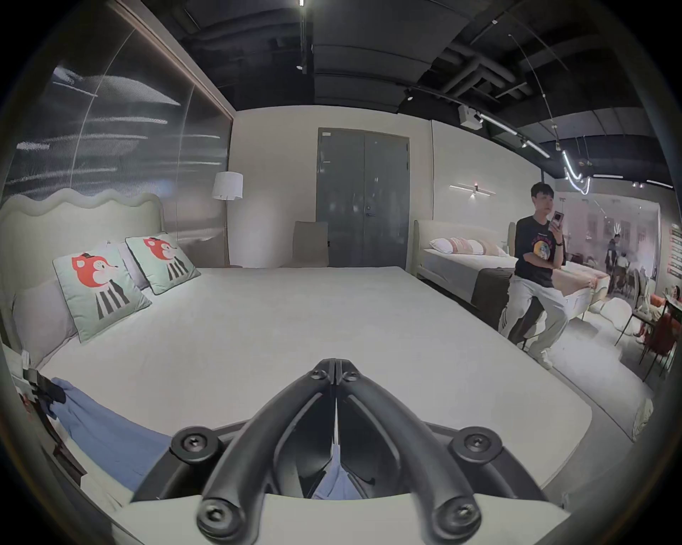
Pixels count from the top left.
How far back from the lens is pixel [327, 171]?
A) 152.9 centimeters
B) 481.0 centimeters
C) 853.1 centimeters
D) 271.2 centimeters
D) 271.2 centimeters
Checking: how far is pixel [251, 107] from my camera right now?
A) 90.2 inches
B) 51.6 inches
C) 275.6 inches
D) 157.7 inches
A) 90.2 inches
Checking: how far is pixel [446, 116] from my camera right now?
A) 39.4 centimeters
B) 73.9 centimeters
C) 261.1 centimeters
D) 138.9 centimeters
C) 261.1 centimeters
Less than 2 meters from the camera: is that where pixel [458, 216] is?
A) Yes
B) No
B) No
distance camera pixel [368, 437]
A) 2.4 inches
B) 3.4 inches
A) 2.4 inches
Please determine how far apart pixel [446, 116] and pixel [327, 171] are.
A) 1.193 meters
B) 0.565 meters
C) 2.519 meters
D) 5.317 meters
C) 2.519 meters
